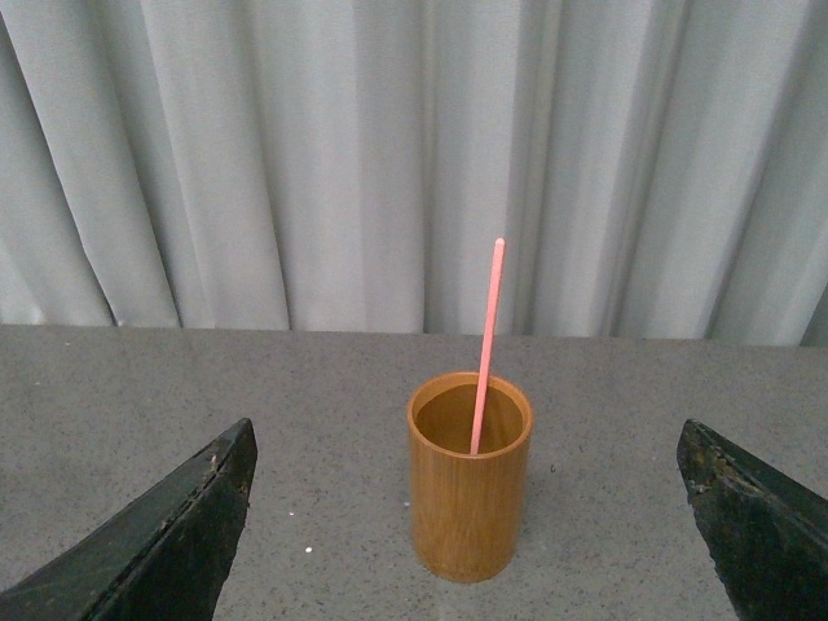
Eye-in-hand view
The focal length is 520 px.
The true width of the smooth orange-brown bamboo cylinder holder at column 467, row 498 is 7 cm.
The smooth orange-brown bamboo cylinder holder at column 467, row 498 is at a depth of 32 cm.
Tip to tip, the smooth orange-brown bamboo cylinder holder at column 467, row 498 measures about 15 cm.
